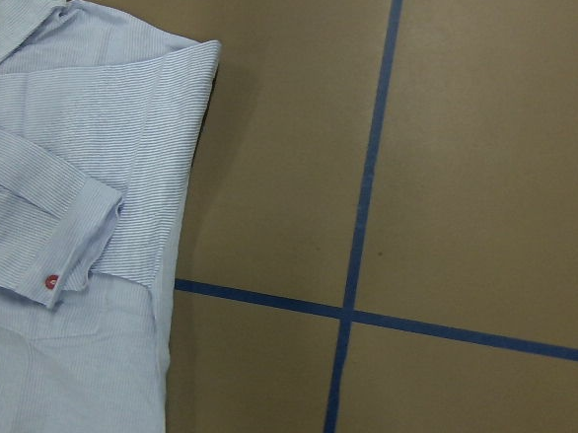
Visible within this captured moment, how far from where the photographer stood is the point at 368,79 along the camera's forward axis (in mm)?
422

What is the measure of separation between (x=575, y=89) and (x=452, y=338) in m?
0.25

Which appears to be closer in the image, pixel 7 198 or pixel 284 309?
pixel 284 309

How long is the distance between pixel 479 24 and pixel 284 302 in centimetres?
31.2

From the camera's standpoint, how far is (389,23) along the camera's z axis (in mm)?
430

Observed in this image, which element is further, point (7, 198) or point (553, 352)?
point (7, 198)

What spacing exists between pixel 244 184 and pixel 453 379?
0.24m

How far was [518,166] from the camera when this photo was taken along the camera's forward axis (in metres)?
0.40

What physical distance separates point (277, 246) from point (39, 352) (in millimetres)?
229

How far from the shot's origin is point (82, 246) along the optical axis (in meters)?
0.41

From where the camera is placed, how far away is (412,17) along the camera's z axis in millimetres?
429

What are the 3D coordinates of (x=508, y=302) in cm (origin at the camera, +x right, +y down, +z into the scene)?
(18.5, 7.2, 38.3)

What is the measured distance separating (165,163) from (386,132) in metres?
0.20

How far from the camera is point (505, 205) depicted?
396 mm

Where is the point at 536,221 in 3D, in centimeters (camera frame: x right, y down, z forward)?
(21.3, 0.4, 39.2)

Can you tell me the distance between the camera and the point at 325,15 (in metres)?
0.44

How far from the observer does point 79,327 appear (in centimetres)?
40.1

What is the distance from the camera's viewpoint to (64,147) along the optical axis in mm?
431

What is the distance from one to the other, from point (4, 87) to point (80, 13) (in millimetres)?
104

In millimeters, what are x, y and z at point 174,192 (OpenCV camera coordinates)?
(-103, -21, 410)

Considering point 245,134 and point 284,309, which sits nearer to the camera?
point 284,309
